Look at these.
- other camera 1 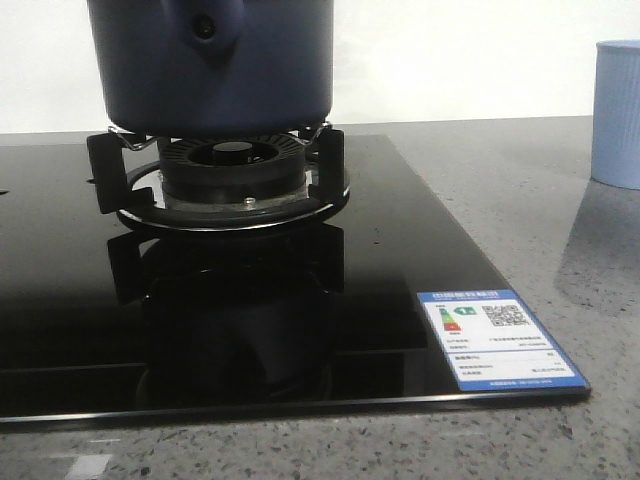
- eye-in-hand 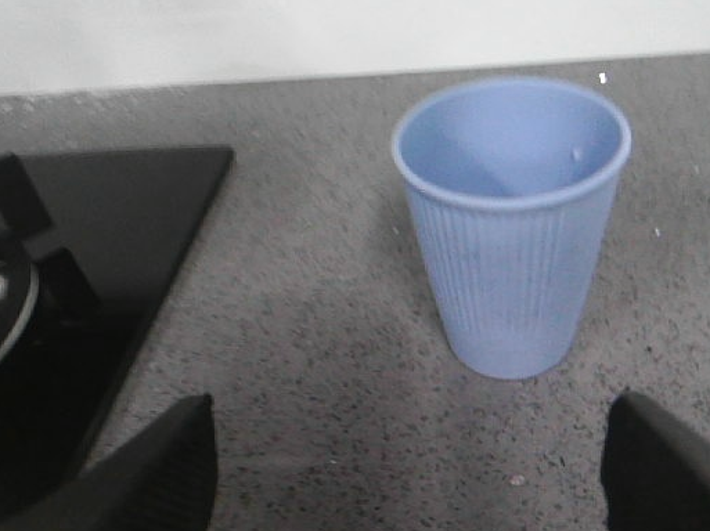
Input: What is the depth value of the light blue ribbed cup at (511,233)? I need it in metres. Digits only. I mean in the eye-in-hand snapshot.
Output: 0.212
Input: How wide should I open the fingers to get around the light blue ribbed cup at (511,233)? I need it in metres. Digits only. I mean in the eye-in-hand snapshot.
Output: 0.072
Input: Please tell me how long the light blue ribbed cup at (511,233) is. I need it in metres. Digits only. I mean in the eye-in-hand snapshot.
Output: 0.114
